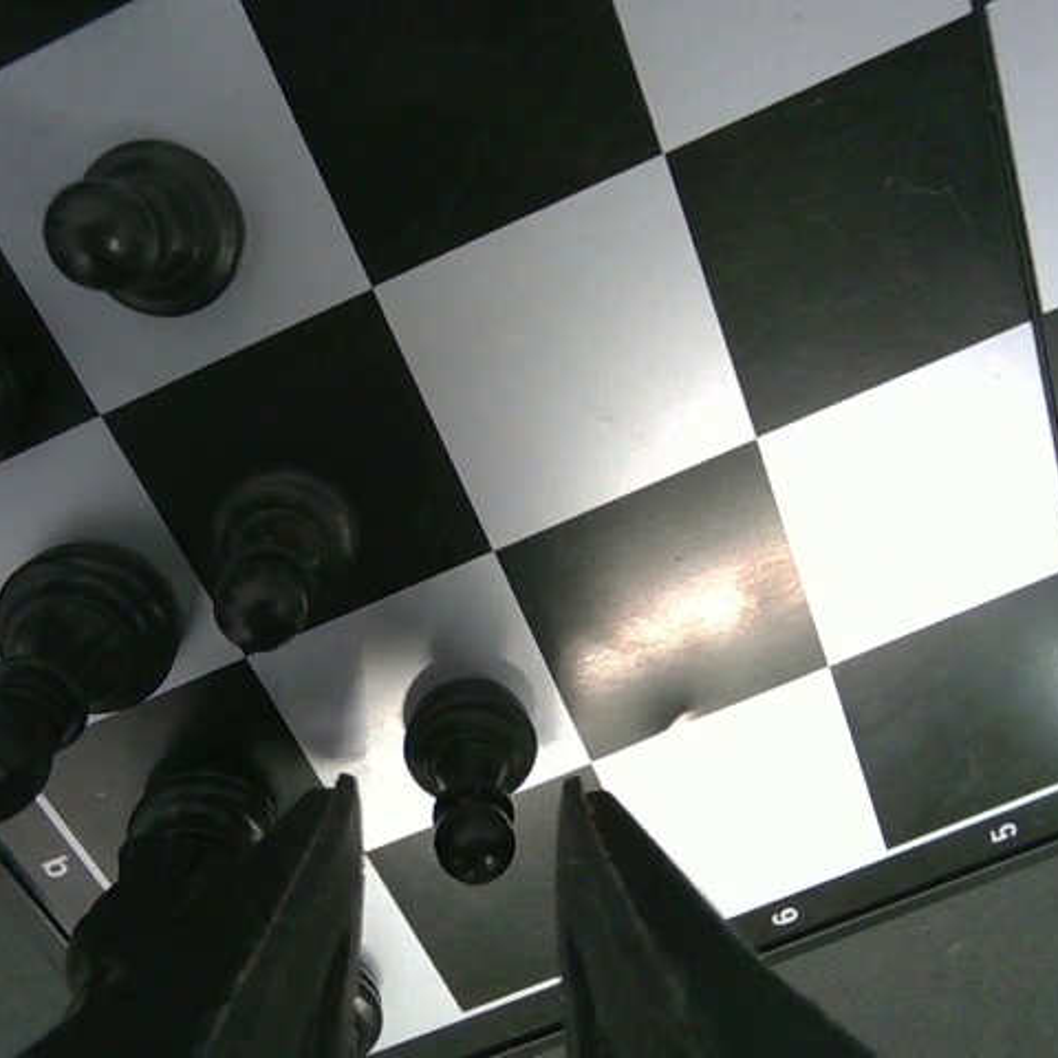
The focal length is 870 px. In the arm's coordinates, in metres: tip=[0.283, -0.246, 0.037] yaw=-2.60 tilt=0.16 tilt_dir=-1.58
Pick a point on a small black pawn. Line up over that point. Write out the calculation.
Small black pawn: at (470, 737)
Where the gripper would land: (463, 833)
Offset right in the picture ≈ 0.001 m
Offset up in the picture ≈ 0.010 m
Picture right, in the arm's axes = (cos(yaw), sin(yaw)) = (cos(-2.60), sin(-2.60)) = (-0.857, -0.516)
Picture up, in the arm's axes = (-sin(yaw), cos(yaw)) = (0.516, -0.857)
Move = offset right × picture right + offset up × picture up = 0.001 × (-0.857, -0.516) + 0.010 × (0.516, -0.857) = (0.004, -0.009) m
Goal = tip + move = (0.283, -0.246) + (0.004, -0.009) = (0.287, -0.255) m
Length of the move = √(0.004² + (-0.009)²) = 0.010 m
Lined up already (within 0.02 m)? 0.010 < 0.02, so yes
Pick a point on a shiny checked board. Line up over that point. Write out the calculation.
Shiny checked board: at (706, 340)
Where the gripper would land: (463, 833)
Offset right in the picture ≈ 0.026 m
Offset up in the picture ≈ 0.053 m
Picture right, in the arm's axes = (cos(yaw), sin(yaw)) = (cos(-2.60), sin(-2.60)) = (-0.857, -0.516)
Picture up, in the arm's axes = (-sin(yaw), cos(yaw)) = (0.516, -0.857)
Move = offset right × picture right + offset up × picture up = 0.026 × (-0.857, -0.516) + 0.053 × (0.516, -0.857) = (0.005, -0.059) m
Goal = tip + move = (0.283, -0.246) + (0.005, -0.059) = (0.288, -0.305) m
Length of the move = √(0.005² + (-0.059)²) = 0.059 m
Lined up already (within 0.02 m)? 0.059 ≥ 0.02, so no
